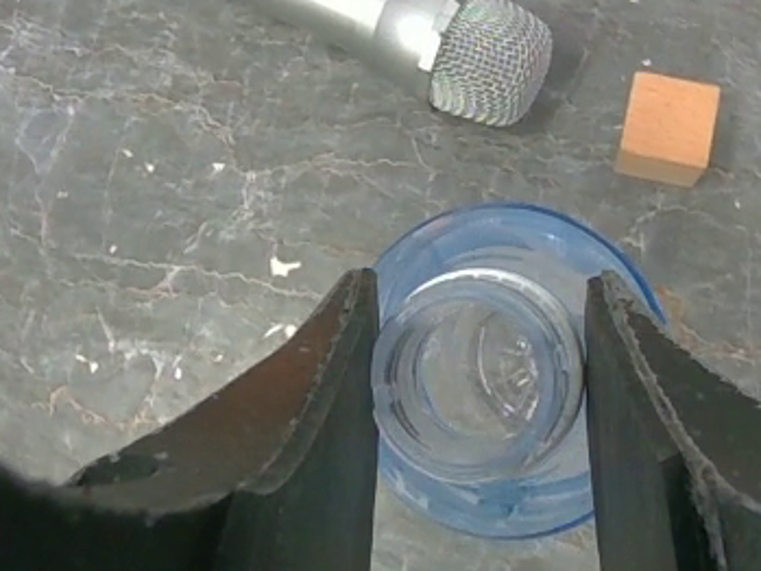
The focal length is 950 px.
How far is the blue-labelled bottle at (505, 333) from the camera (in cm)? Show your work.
Actual size ~ 6.1 cm
Edge pixels: (436, 522), (550, 211)
Apparent size = sqrt((550 - 436)**2 + (522 - 211)**2) = 331 px
Distance from the camera = focal length * actual size / apparent size = 950 * 6.1 / 331 = 17.5 cm
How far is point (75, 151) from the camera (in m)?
0.357
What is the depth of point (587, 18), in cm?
36.2
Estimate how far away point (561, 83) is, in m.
0.356
